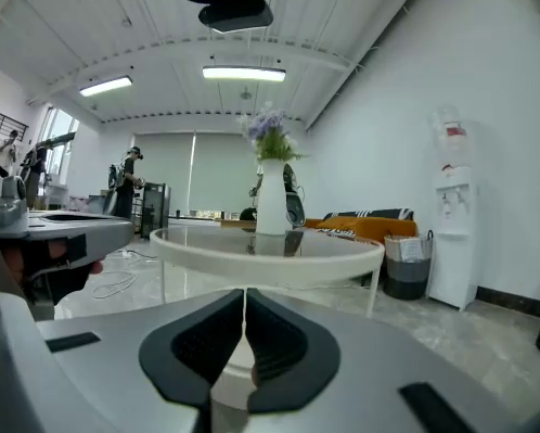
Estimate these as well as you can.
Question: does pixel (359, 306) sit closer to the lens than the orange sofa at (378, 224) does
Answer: yes

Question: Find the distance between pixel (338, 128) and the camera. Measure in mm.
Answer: That's 2556 millimetres.

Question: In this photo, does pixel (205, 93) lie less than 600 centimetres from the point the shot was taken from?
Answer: yes

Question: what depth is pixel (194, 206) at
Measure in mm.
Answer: The camera is 3478 millimetres from pixel (194, 206).

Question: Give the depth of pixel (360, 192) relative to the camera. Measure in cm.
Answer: The camera is 214.7 centimetres from pixel (360, 192).

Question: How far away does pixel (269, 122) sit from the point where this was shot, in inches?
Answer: Around 15.9 inches.

